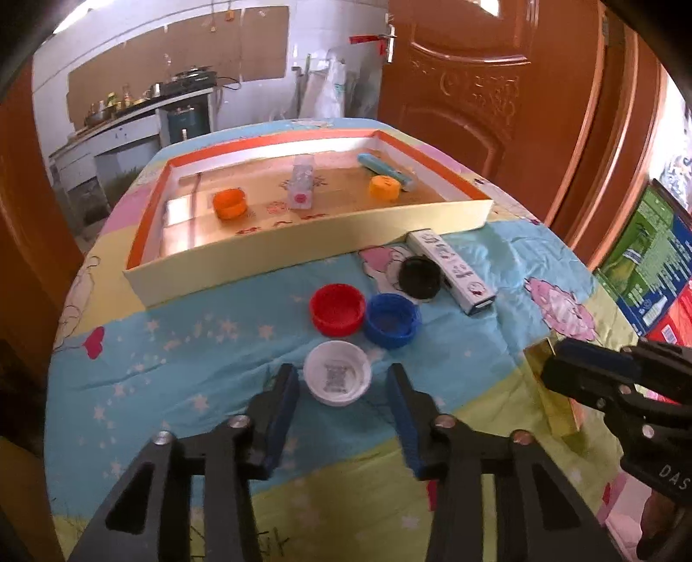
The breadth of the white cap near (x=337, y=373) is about 3.0 centimeters.
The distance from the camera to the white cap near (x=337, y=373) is 12.3 centimeters.
